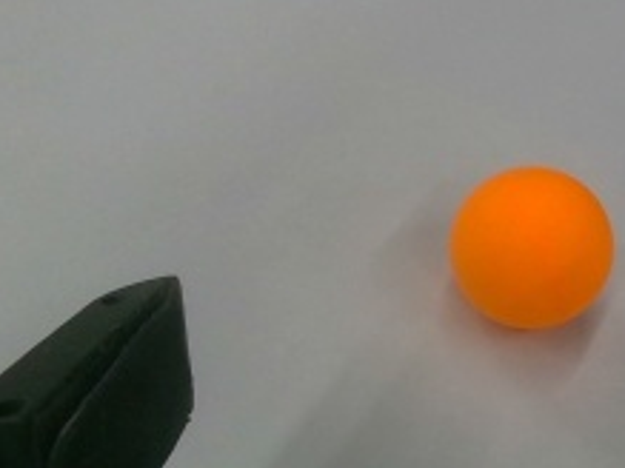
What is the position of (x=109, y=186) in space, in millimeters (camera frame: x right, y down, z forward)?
(-57, -13, 188)

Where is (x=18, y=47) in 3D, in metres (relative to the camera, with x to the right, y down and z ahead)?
(-0.099, -0.063, 0.228)

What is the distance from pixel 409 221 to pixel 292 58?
3.31 inches

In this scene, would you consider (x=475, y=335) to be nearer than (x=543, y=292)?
No

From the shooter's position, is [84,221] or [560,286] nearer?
[560,286]

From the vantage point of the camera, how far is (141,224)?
179 millimetres

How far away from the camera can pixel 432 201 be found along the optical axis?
186 millimetres

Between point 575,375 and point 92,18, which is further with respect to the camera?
point 92,18

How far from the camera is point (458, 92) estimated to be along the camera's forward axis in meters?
0.219

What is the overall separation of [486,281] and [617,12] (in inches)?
7.22

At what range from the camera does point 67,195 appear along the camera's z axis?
18.5 cm

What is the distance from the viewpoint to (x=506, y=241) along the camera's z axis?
13.5 cm

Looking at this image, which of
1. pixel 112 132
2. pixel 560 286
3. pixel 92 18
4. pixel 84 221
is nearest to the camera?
pixel 560 286

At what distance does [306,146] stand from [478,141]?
5.7cm

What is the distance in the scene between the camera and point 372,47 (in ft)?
0.770

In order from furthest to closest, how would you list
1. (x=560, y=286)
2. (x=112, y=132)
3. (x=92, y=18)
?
(x=92, y=18)
(x=112, y=132)
(x=560, y=286)

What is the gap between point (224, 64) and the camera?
8.90 inches

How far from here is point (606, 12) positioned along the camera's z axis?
0.257 meters

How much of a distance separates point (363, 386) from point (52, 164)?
0.114 meters

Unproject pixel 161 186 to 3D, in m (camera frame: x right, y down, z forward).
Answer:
(-0.043, -0.013, 0.188)

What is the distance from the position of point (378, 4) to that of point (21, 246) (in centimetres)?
16.2

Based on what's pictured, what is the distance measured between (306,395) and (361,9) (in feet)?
0.546

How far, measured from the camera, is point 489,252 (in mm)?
138
